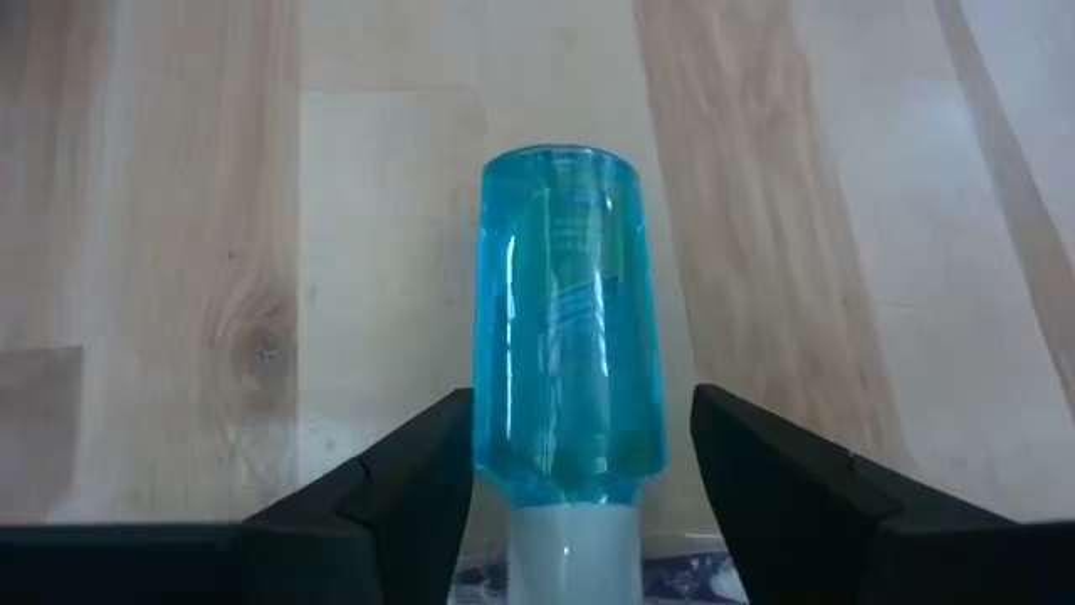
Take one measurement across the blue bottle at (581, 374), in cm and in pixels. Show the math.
Actual size ~ 3.4 cm
Edges: (474, 374), (659, 374)
Apparent size = 659 - 474 = 185 px
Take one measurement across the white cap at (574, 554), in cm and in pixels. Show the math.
Actual size ~ 2.2 cm
Edges: (509, 554), (639, 554)
Apparent size = 639 - 509 = 130 px
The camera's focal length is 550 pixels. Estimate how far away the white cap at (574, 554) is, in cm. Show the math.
Distance = focal length * actual size / apparent size = 550 * 2.2 / 130 = 9.3 cm
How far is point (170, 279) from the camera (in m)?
0.12
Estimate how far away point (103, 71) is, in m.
0.13
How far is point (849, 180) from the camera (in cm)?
13.9
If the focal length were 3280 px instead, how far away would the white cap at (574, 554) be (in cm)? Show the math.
Distance = focal length * actual size / apparent size = 3280 * 2.2 / 130 = 55.5 cm
